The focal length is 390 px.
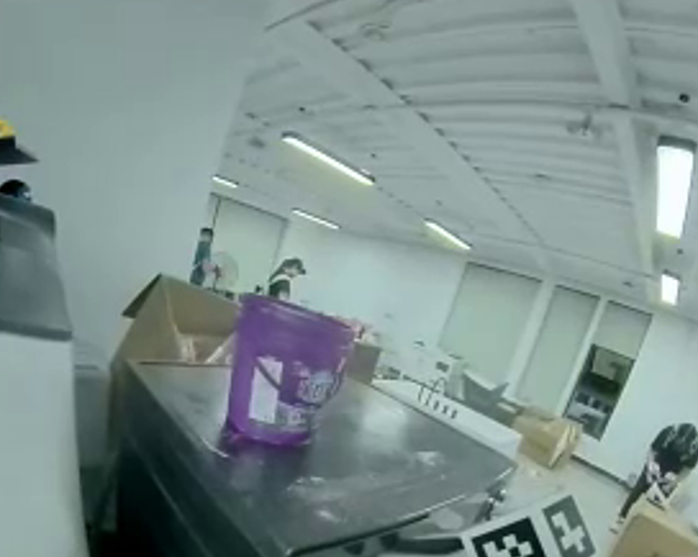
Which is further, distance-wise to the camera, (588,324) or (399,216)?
(399,216)

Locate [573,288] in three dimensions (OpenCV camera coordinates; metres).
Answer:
(2.993, -0.017, 4.873)

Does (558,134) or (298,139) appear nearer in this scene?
(558,134)

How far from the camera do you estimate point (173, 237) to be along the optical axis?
5.339 ft

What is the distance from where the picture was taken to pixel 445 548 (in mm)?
318

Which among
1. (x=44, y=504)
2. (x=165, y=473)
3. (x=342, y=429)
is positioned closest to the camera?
(x=44, y=504)

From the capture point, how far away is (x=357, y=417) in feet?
2.235

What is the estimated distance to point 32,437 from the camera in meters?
0.260

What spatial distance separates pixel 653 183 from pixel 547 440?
291.7 centimetres

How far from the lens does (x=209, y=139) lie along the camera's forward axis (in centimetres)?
170.9

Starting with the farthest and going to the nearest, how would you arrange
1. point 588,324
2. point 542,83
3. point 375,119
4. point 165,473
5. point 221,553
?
point 588,324, point 375,119, point 542,83, point 165,473, point 221,553

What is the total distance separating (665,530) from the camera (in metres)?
1.714

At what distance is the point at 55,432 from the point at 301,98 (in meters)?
3.946

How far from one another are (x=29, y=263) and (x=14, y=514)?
21.5 centimetres

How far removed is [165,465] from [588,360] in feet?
17.284

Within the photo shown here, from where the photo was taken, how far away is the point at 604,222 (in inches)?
140.10

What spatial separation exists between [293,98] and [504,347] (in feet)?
12.495

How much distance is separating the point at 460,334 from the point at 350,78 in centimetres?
356.7

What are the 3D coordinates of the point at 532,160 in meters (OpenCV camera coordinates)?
(1.542, -1.095, 3.306)

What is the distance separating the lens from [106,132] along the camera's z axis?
1.366 m

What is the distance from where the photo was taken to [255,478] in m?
0.377

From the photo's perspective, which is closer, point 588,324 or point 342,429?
point 342,429

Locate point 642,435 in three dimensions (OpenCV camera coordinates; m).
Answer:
(3.555, 1.614, 3.650)
